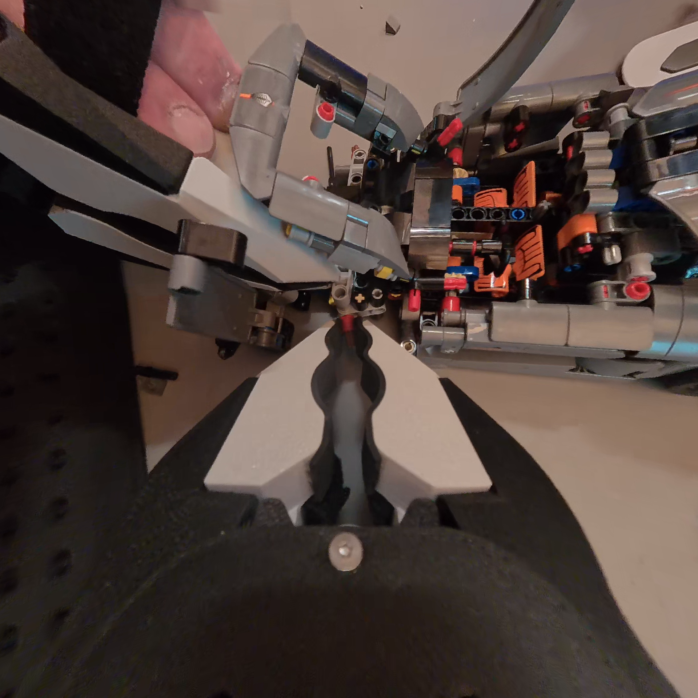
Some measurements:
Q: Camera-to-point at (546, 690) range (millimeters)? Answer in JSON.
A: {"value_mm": 37}
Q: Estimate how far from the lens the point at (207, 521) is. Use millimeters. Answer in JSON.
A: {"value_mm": 57}
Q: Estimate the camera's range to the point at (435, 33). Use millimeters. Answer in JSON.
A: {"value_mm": 205}
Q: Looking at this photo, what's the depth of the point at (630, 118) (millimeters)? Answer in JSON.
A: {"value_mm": 100}
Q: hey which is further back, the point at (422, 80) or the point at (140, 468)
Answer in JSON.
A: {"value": "point at (422, 80)"}
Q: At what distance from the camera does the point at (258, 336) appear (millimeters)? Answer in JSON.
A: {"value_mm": 130}
